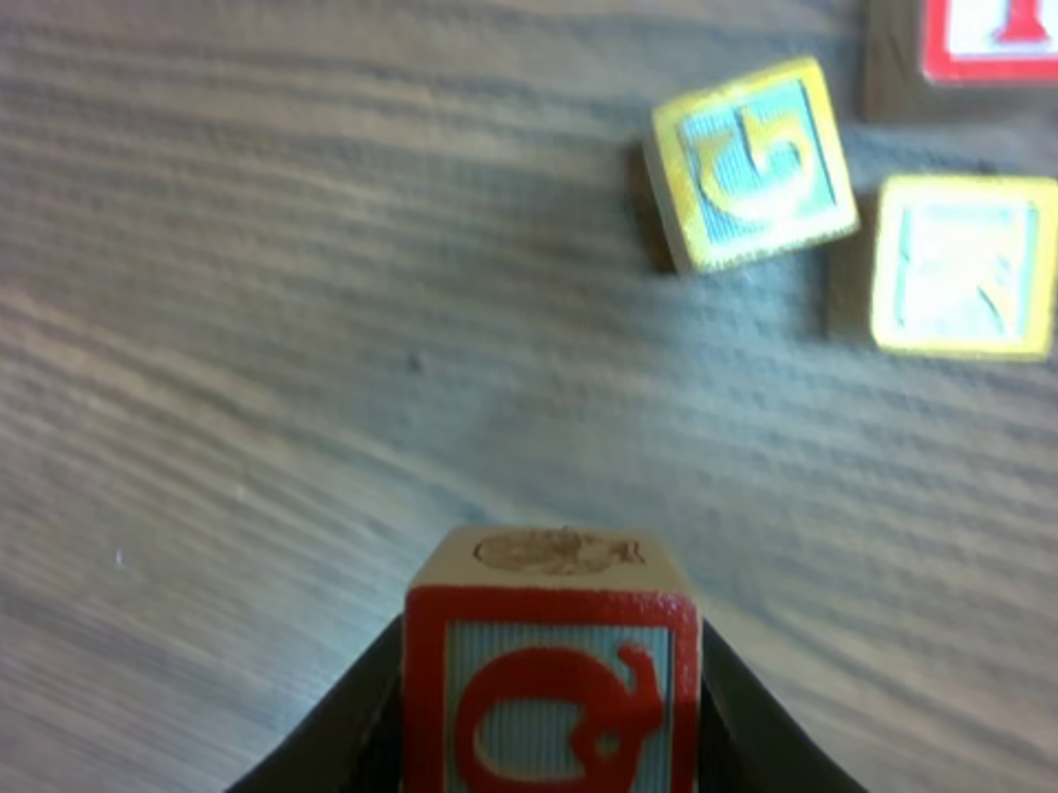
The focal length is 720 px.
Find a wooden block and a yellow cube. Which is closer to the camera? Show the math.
Wooden block: at (549, 664), depth ≈ 7.3 cm
Yellow cube: at (953, 272), depth ≈ 12.1 cm
Depths: 7.3 < 12.1
Answer: wooden block
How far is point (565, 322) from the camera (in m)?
0.158
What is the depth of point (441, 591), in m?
0.073
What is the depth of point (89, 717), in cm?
18.3
